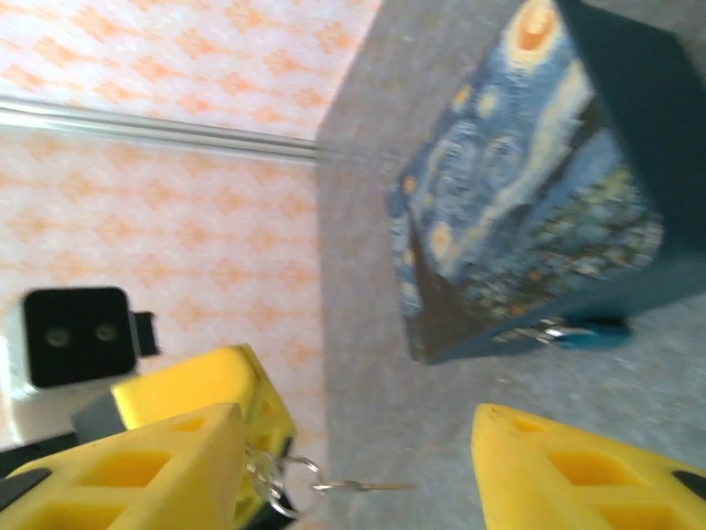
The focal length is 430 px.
### Left or right: which way must the jaws travel to line up with the silvery hasp located at (552,330)?
a) right
b) left
a

### Are the gripper and the padlock located at (594,330) aligned to within 5 centimeters?
a) No
b) Yes
a

### After going 5.1 centimeters forward, am I still short of the padlock located at (594,330)?
a) Yes
b) No
a

### How far should I advance the hand so its fingertips are level with the silvery hasp located at (552,330)?
a) 10.2 centimeters
b) 6.4 centimeters
c) 4.1 centimeters
a

